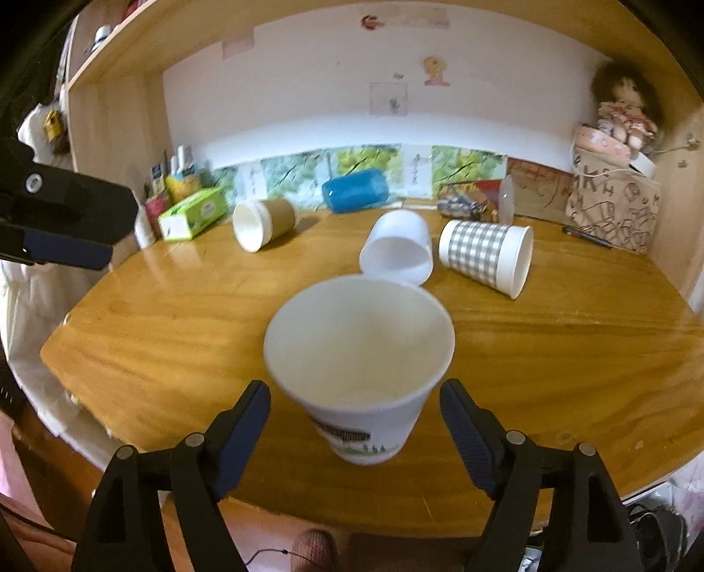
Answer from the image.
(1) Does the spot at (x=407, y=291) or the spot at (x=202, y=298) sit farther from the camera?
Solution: the spot at (x=202, y=298)
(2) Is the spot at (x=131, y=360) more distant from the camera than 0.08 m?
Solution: yep
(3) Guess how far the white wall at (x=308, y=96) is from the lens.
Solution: 0.403 m
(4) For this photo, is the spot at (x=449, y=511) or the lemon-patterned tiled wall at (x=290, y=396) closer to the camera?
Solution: lemon-patterned tiled wall not visible
